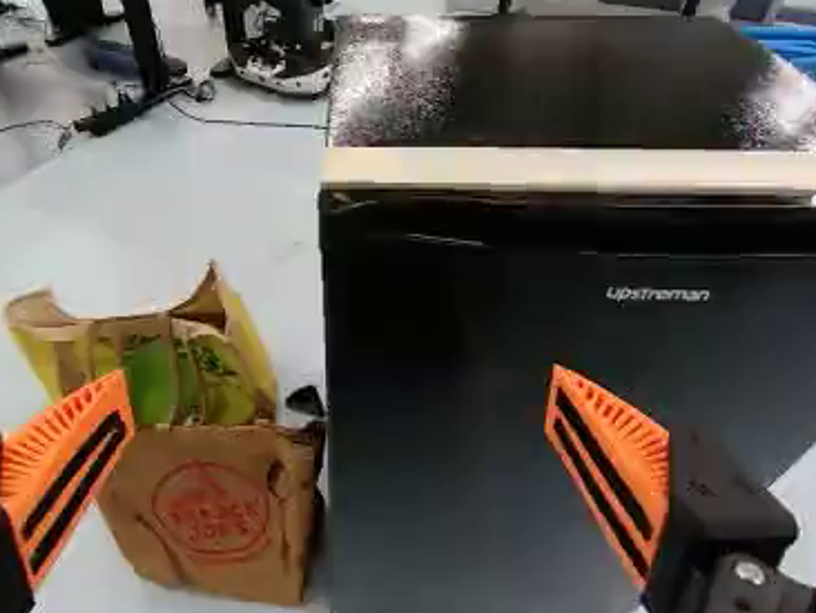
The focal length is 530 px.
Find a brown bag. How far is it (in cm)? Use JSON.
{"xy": [210, 502], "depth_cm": 78.1}
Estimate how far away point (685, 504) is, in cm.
11.5
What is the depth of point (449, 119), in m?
0.428
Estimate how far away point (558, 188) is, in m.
0.355
